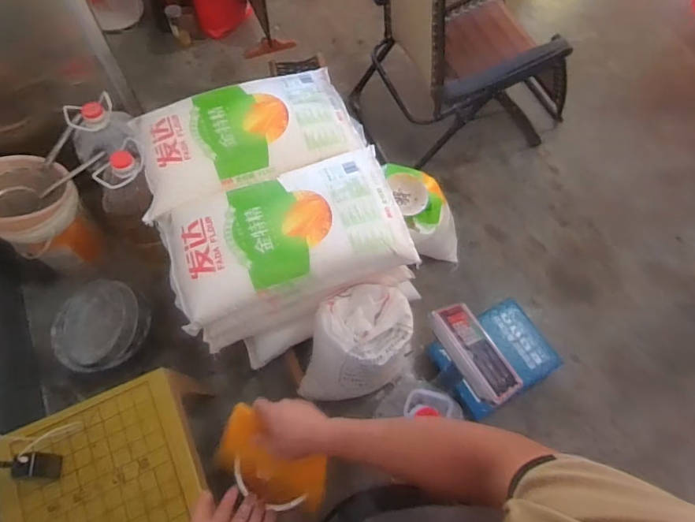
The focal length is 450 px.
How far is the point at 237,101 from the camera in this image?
1.591 meters

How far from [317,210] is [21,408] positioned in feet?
4.474

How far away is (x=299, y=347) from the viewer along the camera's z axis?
5.465ft

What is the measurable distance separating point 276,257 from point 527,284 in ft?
3.774

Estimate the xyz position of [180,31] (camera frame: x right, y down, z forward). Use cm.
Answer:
(-93.5, -128.4, 253.7)

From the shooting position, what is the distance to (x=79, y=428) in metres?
1.205

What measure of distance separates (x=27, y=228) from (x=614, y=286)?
2354mm

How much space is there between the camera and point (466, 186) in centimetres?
211.8

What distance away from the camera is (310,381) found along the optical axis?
1.606 meters

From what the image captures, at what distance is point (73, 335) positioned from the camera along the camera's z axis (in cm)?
165.7

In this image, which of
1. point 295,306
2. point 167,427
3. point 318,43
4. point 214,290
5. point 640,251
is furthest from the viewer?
point 318,43

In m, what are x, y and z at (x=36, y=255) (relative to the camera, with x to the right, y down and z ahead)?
(-1.164, -0.019, 1.693)

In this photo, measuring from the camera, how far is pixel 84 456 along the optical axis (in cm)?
117.9

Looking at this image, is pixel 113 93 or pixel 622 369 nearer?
pixel 622 369

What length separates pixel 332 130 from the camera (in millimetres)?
1599

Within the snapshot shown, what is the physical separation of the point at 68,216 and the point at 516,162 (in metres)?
1.909

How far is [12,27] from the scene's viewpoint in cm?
151.9

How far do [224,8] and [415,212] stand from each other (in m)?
1.709

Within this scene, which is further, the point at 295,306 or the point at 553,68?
the point at 553,68

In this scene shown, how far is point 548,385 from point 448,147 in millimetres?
1217

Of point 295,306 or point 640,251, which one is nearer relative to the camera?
point 295,306

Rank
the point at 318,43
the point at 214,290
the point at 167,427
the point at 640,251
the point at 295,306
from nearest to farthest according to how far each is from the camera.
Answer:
the point at 167,427, the point at 214,290, the point at 295,306, the point at 640,251, the point at 318,43

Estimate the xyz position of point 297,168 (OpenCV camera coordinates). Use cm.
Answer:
(-17.0, -31.4, 153.4)
